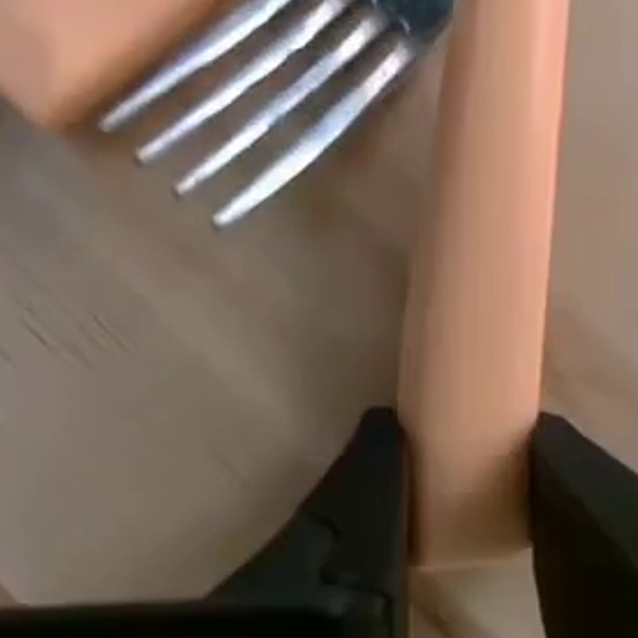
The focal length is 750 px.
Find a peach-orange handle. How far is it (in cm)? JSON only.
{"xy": [481, 255], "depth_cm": 9.3}
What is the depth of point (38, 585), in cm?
9.7
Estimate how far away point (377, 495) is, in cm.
7.7
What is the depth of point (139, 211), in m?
0.10
